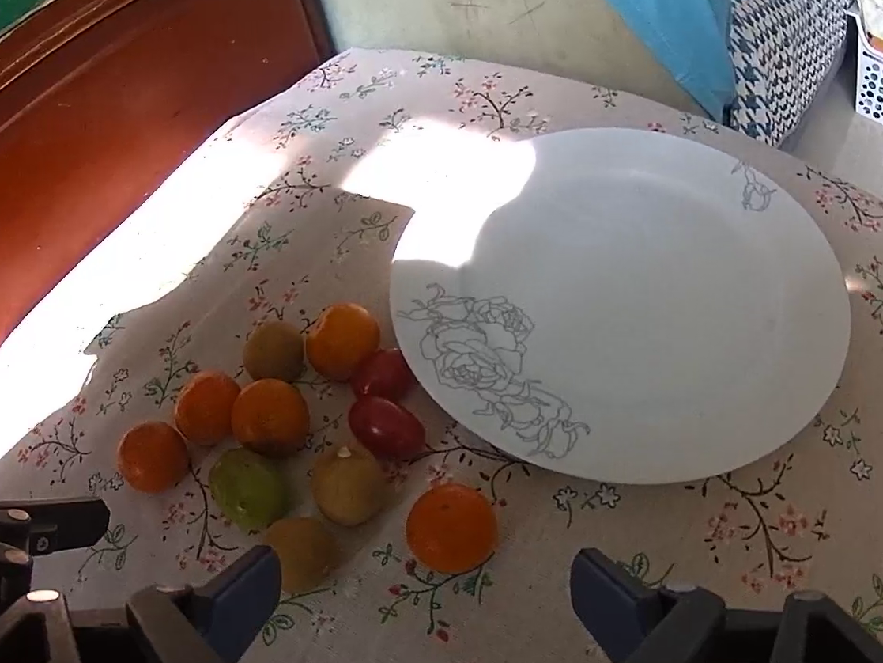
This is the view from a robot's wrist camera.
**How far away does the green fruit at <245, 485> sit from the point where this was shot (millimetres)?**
Roughly 209 millimetres

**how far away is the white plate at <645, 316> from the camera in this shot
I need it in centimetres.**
Roughly 23.3 centimetres

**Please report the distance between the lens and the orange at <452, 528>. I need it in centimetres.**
Roughly 18.4 centimetres

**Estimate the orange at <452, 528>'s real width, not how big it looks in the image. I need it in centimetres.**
Roughly 3.0 centimetres

